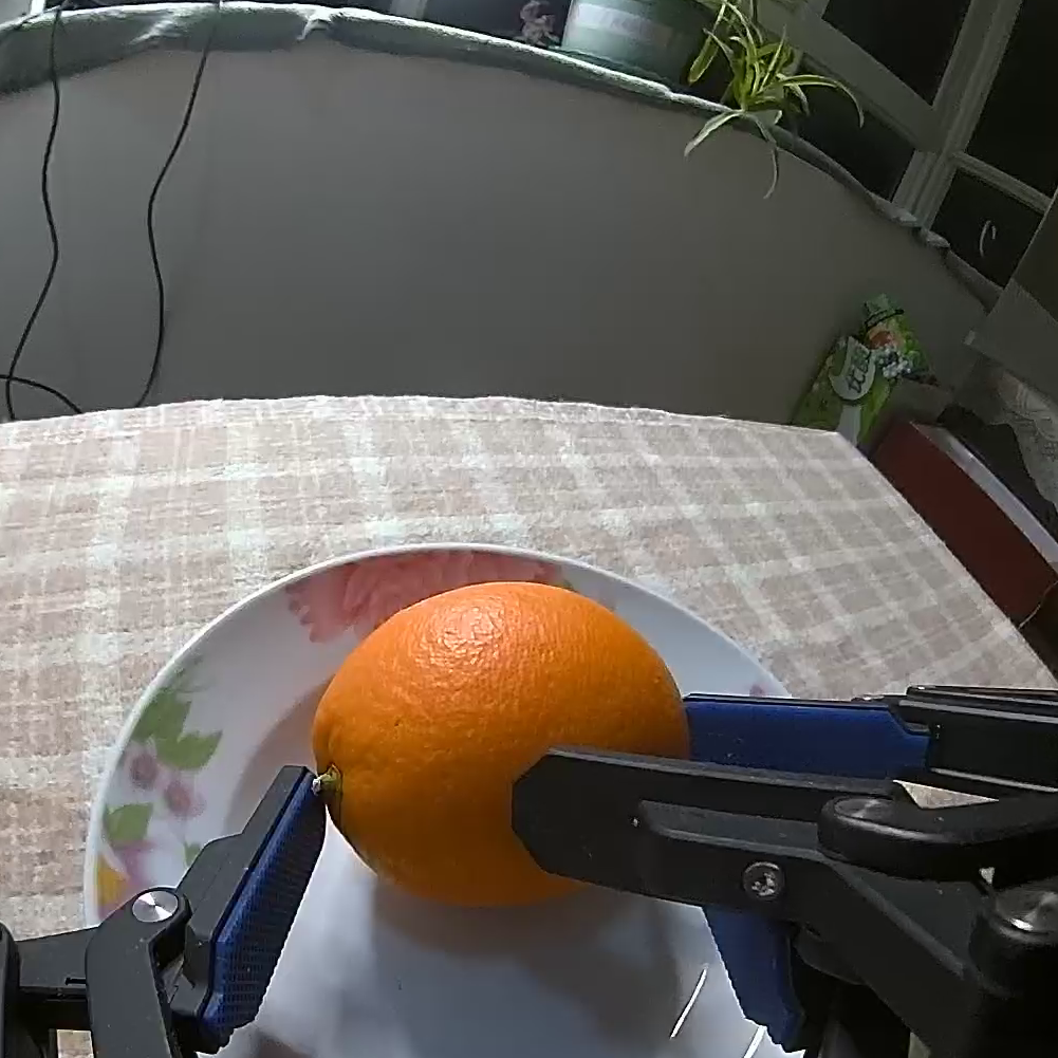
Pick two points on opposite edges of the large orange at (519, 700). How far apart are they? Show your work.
True span ≈ 6.3 cm
Edge pixels: (380, 875), (599, 602)
Apparent span = √((599 − 380)² + (875 − 602)²) = 350 px
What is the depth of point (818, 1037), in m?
0.05
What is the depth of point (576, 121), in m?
0.44
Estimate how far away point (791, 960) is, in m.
0.07
